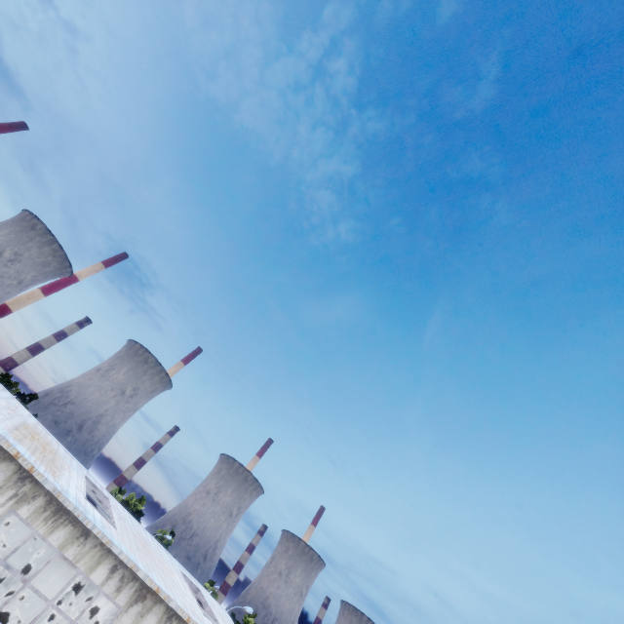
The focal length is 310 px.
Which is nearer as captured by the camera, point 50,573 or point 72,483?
point 72,483

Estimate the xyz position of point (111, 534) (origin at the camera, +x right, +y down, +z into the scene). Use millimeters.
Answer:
(-7882, 8764, 12273)

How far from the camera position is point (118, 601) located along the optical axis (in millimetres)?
11688

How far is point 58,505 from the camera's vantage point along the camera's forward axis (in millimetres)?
11250

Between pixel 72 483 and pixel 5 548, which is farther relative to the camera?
pixel 5 548

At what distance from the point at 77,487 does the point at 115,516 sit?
9.94ft

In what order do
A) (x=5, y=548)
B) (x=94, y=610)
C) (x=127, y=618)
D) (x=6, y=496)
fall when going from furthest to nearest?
1. (x=94, y=610)
2. (x=5, y=548)
3. (x=127, y=618)
4. (x=6, y=496)

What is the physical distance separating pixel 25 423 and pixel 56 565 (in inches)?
612

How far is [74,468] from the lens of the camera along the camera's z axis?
52.0ft

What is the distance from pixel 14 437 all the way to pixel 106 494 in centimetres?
833

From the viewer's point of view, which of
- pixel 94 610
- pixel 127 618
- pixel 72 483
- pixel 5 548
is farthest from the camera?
pixel 94 610

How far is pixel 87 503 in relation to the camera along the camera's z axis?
1280 centimetres

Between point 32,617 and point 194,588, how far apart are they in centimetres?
1251

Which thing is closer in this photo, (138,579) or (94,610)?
(138,579)

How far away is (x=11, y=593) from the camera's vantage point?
20.4 m

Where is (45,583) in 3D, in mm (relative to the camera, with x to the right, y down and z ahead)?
(-18389, 18725, 21516)

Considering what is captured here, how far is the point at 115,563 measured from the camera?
1189 cm

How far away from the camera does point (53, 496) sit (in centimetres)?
1122

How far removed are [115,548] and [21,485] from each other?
4021mm

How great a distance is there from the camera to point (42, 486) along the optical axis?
11.1 m

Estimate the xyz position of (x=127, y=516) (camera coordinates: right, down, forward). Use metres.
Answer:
(-10.47, 11.58, 17.69)

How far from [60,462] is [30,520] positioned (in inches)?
163

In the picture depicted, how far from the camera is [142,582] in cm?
1227
